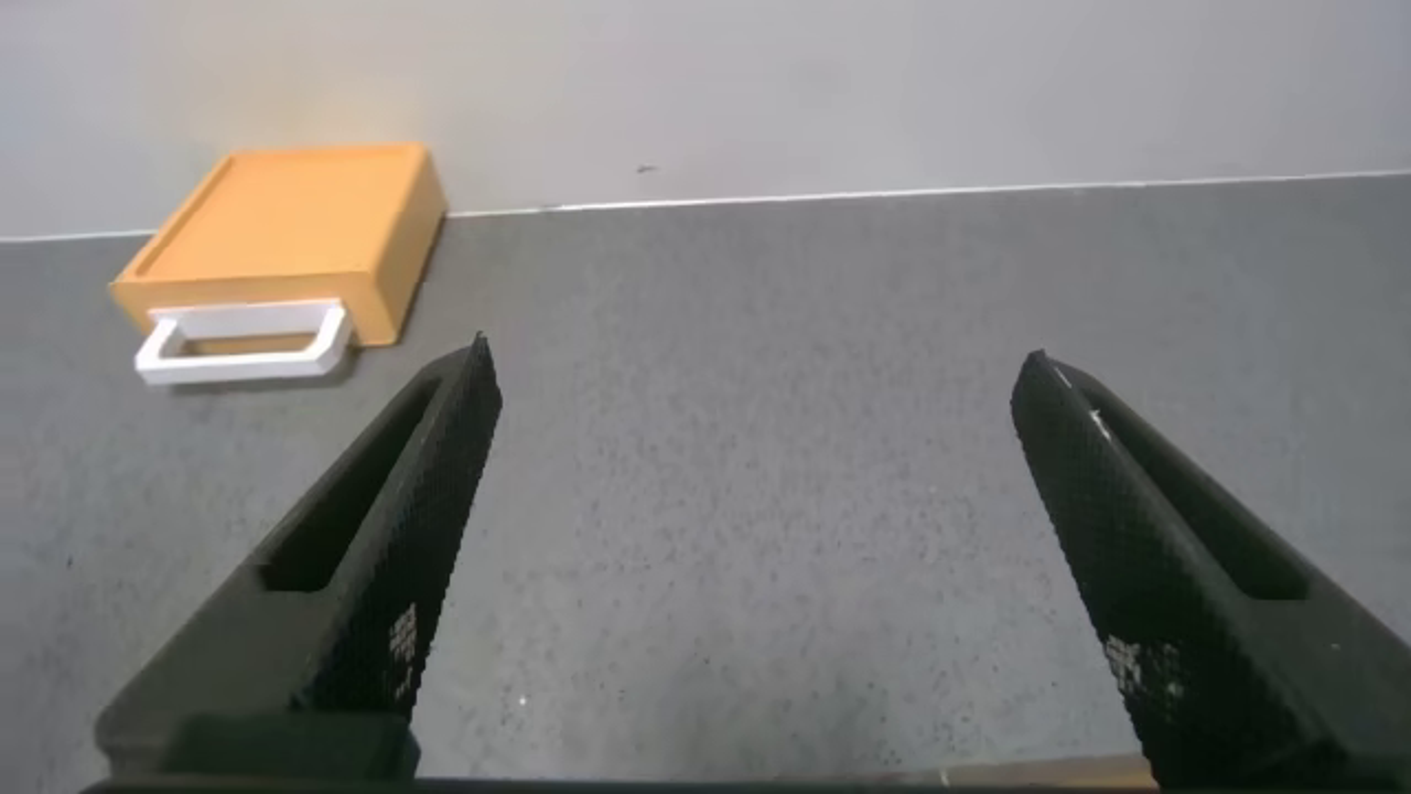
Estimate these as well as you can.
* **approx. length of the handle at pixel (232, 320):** 15.3 centimetres.
